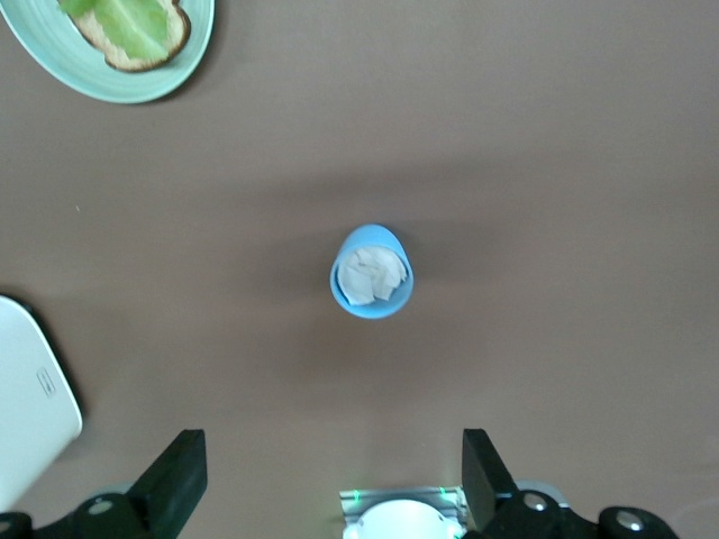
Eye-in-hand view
Q: What's the camera's distance to the paper-filled cup at column 371, row 246?
A: 17.0 in
Q: The paper-filled cup at column 371, row 246: left or right of the hand?
A: right
